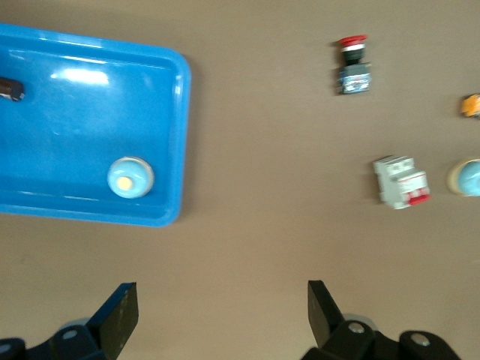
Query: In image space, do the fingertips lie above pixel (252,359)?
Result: yes
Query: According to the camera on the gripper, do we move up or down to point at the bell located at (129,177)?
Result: up
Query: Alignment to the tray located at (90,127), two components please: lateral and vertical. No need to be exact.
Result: 217 mm left and 108 mm up
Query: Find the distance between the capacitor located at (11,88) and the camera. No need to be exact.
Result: 398 mm
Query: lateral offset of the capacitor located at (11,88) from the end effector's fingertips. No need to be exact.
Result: 305 mm left
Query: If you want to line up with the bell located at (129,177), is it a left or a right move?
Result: left
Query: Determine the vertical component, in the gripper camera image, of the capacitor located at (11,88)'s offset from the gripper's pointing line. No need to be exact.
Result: 160 mm up
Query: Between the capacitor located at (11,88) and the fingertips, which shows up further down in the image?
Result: the fingertips
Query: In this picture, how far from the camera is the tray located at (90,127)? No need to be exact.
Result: 439 mm
